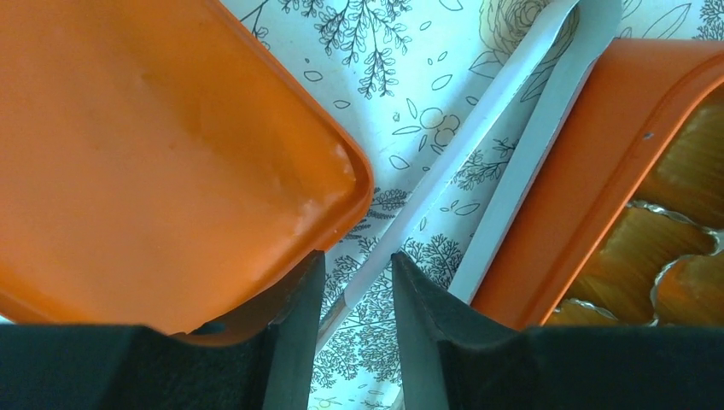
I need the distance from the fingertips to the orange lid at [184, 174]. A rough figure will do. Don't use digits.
Eight centimetres.
